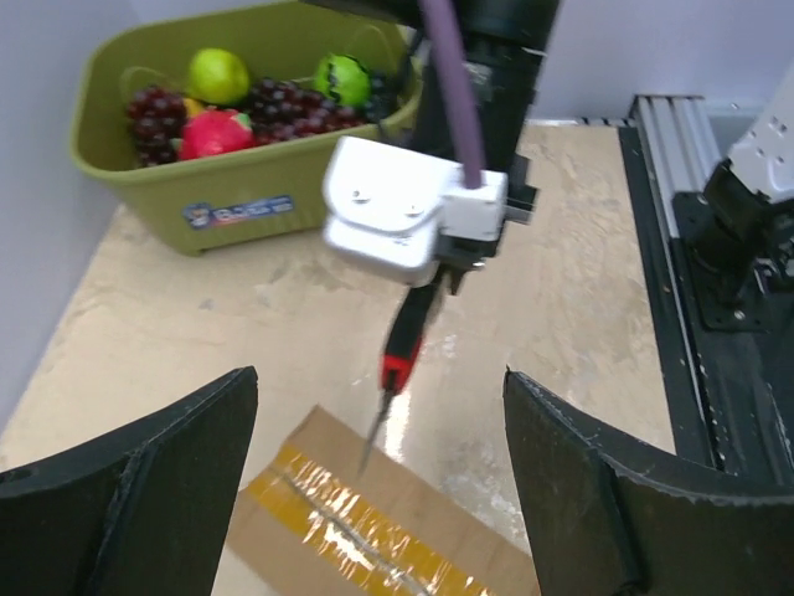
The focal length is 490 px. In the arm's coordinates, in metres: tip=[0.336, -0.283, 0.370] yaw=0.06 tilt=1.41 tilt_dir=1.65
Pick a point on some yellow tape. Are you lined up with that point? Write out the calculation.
Yellow tape: pixel (390, 564)
Spot straight below the gripper: (421, 506)
Gap right in the image ~ -0.021 m
Gap up in the image ~ -0.035 m
Image right, in the arm's axes = (cos(yaw), sin(yaw)) = (cos(0.06), sin(0.06)) = (0.998, 0.060)
Image up, in the arm's axes = (-sin(yaw), cos(yaw)) = (-0.060, 0.998)
Move = gap right * image right + gap up * image up = -0.021 * (0.998, 0.060) + (-0.035) * (-0.060, 0.998) = (-0.019, -0.036) m
Goal = tip + move = (0.336, -0.283) + (-0.019, -0.036) = (0.317, -0.319) m
Distance to move = sqrt((-0.019)**2 + (-0.036)**2) = 0.041 m
Lined up (within 0.02 m)? 0.041 >= 0.02, so no
